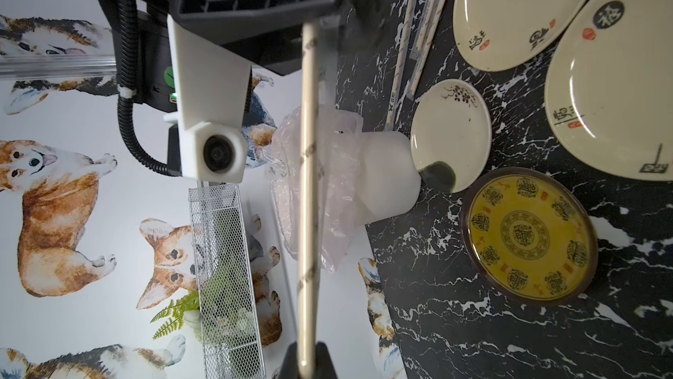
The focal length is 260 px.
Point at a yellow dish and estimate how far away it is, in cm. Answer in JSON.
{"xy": [525, 223], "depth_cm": 30.0}
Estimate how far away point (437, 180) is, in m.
0.418
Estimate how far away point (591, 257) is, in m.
0.237
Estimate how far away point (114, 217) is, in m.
0.643
